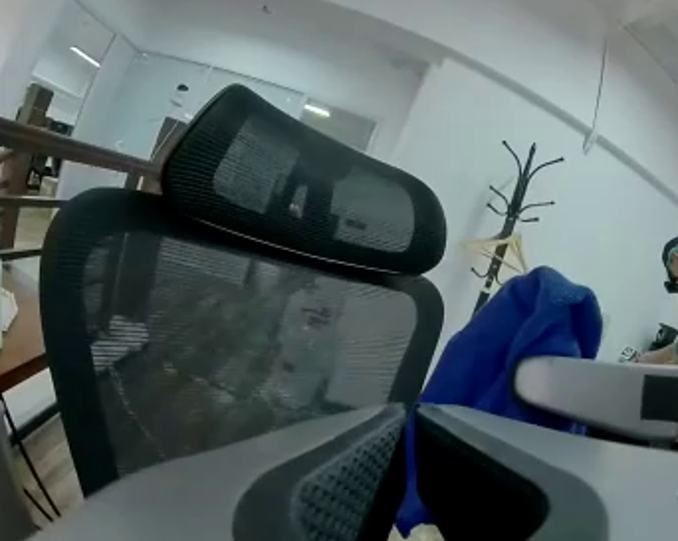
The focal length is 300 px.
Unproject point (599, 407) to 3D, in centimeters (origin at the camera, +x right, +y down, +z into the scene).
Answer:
(10.7, 6.1, 9.0)

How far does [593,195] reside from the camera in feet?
4.615

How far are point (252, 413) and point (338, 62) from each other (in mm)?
3562

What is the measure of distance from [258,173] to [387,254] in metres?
0.197

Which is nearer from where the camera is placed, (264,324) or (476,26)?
(264,324)

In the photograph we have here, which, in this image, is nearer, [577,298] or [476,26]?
[577,298]

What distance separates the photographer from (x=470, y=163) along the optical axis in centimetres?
142.0

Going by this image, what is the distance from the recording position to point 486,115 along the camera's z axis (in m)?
1.383

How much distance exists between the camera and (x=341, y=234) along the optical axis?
38.1 centimetres

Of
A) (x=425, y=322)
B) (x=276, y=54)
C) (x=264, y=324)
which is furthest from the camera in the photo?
(x=276, y=54)

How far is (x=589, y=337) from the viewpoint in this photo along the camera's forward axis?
0.120 metres

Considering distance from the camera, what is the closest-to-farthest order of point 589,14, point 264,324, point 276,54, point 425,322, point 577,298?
point 577,298
point 264,324
point 425,322
point 589,14
point 276,54

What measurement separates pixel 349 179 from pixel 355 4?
159.7cm

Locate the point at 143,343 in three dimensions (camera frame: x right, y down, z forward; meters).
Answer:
(-0.195, 0.071, 0.280)

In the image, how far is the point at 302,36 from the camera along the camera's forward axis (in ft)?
9.122

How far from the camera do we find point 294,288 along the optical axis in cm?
37.1

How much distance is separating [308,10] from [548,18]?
1490 millimetres

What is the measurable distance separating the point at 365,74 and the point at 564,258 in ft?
9.300

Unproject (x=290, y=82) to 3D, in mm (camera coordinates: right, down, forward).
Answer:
(-638, -2170, 3194)

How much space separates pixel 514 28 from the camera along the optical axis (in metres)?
1.256

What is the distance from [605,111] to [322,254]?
2165mm

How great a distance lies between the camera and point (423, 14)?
1287 mm

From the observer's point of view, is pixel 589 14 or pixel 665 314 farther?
pixel 665 314
